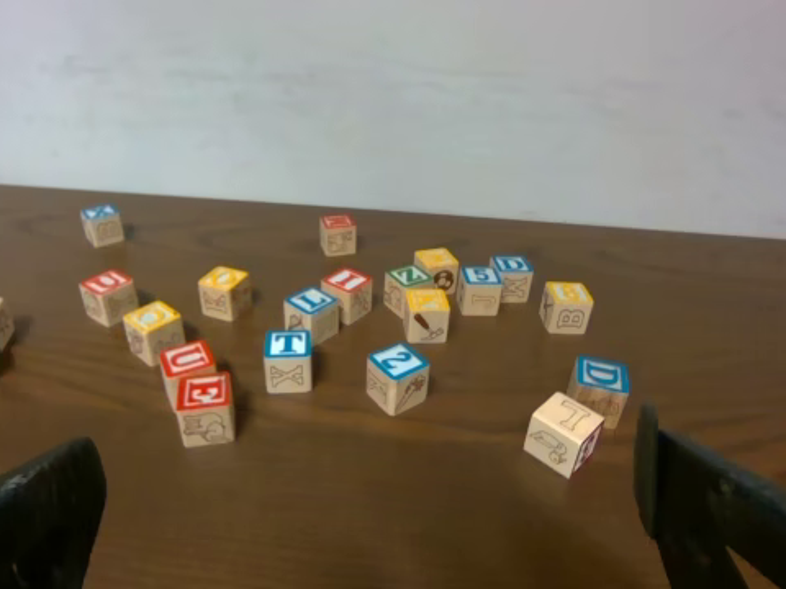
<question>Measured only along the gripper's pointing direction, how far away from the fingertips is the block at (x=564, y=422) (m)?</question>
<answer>0.170m.</answer>
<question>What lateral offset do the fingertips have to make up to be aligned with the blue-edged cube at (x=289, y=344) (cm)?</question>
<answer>Left by 5.1cm.</answer>
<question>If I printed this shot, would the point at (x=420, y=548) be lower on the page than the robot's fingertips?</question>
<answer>Yes.</answer>
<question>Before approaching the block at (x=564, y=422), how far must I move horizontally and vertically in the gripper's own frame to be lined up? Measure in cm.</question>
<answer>Right by 11.1cm, down by 12.0cm.</answer>
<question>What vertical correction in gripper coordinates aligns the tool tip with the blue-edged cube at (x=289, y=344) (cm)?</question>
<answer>Down by 10.4cm.</answer>
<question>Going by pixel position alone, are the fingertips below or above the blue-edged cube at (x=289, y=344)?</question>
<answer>Below.</answer>
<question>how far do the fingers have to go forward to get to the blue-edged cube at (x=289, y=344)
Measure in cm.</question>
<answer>23.1cm.</answer>
